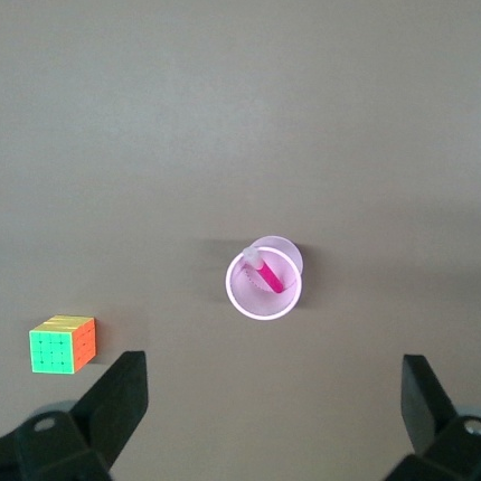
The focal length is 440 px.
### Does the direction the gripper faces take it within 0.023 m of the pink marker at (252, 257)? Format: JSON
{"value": false}

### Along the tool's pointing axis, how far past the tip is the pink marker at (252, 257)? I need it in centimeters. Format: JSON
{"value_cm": 38.3}

